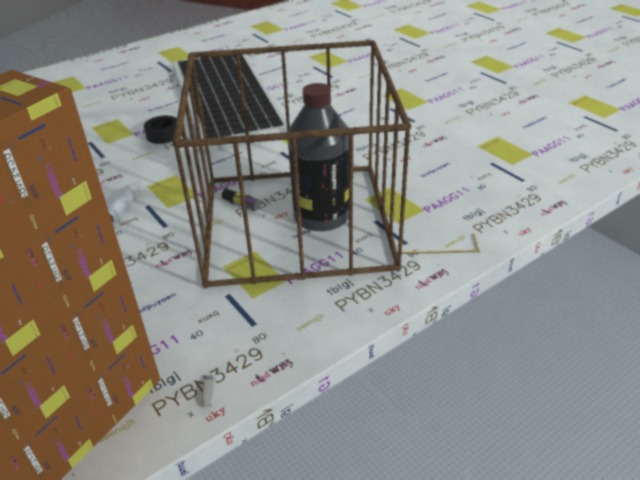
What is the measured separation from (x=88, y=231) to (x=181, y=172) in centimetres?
14.6

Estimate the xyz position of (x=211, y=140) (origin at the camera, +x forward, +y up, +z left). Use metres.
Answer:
(0.542, 0.087, 0.095)

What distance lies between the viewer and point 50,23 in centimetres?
383.0

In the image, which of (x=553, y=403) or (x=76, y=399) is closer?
(x=76, y=399)

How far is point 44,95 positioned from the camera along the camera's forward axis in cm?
37.1

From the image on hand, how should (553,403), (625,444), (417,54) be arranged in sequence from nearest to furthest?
(417,54), (625,444), (553,403)

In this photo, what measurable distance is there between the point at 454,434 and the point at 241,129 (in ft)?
3.268

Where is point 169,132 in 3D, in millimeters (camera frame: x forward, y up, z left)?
(881, 153, 214)

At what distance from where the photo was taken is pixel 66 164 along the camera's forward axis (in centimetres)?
39.5

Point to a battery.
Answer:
(236, 200)

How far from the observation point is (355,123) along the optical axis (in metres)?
0.916

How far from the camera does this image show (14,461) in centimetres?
43.8

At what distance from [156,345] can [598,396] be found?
135.1 centimetres

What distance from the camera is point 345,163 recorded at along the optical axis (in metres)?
0.680

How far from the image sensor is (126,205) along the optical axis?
761mm

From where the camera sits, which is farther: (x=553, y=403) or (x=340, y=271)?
(x=553, y=403)

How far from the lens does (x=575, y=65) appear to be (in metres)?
1.047

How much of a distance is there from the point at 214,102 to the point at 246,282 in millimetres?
400

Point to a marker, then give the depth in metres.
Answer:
[123,200], 0.757 metres
